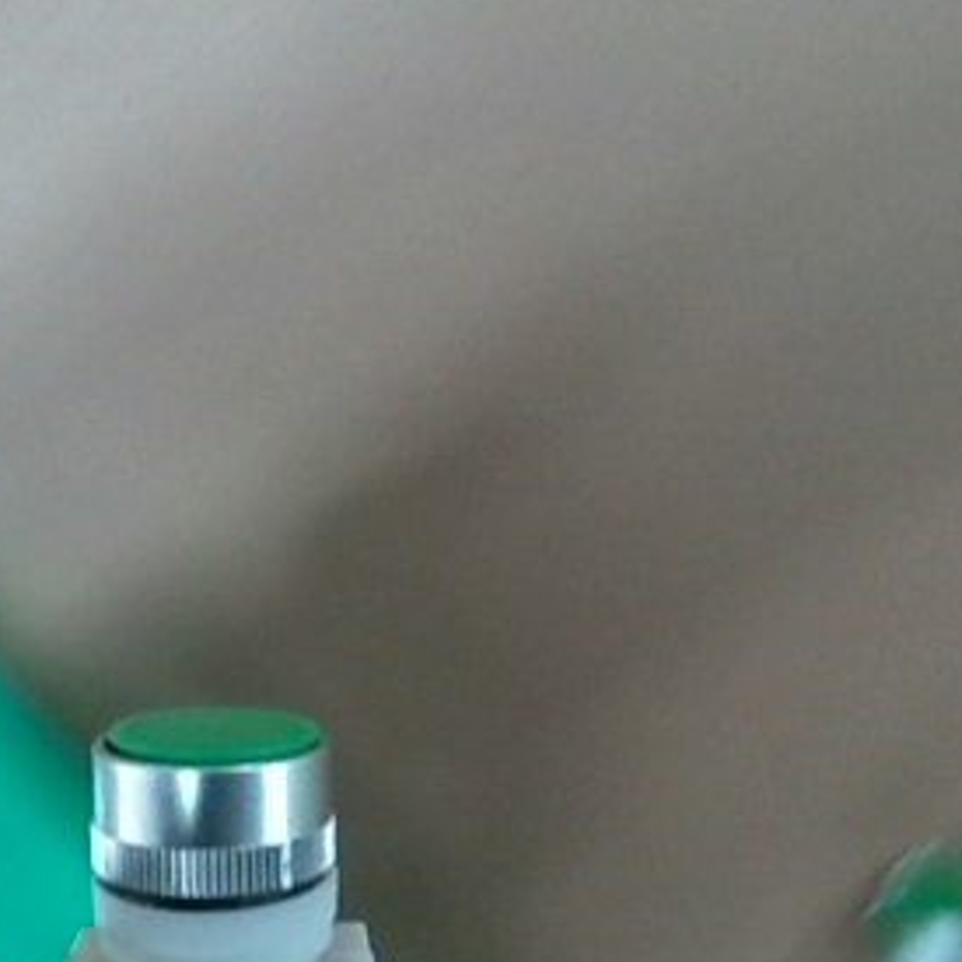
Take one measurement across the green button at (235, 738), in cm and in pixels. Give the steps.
Actual size ~ 2.5 cm
Edge pixels: (106, 738), (320, 738)
Apparent size = 320 - 106 = 214 px
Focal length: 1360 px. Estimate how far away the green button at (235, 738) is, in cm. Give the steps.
Distance = focal length * actual size / apparent size = 1360 * 2.5 / 214 = 15.9 cm
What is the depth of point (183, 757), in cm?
15.0
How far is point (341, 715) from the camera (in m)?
0.280
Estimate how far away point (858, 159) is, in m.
0.252
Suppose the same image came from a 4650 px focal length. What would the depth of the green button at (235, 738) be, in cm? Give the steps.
Distance = focal length * actual size / apparent size = 4650 * 2.5 / 214 = 54.3 cm
